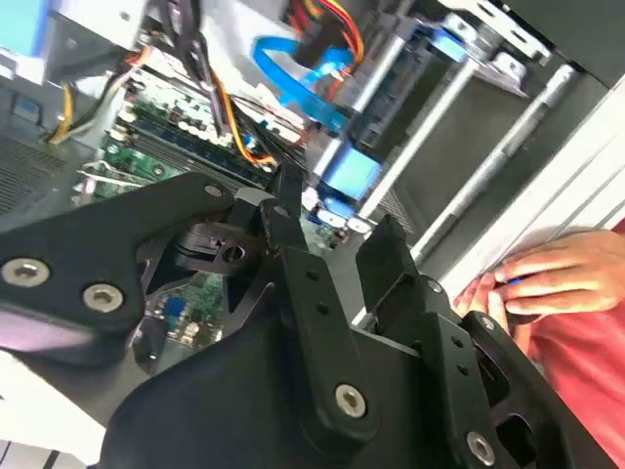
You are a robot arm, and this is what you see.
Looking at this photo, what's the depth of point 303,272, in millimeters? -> 86 millimeters.
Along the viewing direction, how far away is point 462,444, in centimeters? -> 6.5 centimeters.
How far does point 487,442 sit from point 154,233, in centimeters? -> 7.6 centimeters.
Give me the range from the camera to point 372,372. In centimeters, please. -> 7.9 centimeters.
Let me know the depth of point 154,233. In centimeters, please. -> 8.2 centimeters.
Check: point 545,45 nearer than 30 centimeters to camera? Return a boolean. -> True
